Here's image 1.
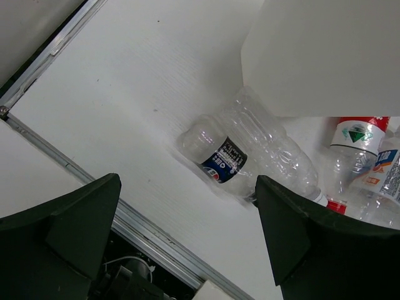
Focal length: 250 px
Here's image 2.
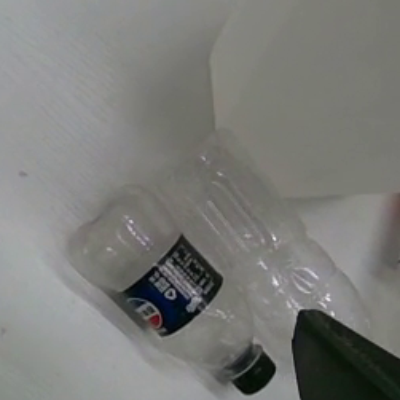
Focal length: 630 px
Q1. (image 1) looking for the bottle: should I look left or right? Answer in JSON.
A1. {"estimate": "right"}

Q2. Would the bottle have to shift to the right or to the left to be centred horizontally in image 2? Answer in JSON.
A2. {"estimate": "right"}

